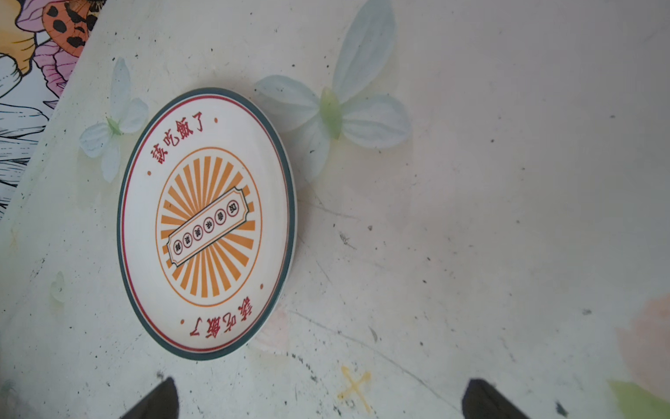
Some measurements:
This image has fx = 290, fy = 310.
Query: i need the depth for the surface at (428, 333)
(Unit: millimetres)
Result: The depth is 152 mm.
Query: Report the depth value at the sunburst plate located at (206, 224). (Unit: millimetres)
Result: Looks like 215 mm.
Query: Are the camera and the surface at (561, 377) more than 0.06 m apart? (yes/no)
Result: yes
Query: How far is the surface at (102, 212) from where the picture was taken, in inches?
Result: Its depth is about 11.3 in.
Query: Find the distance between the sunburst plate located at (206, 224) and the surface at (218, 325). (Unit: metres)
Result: ~0.070 m
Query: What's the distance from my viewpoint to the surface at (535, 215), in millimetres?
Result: Its depth is about 139 mm.
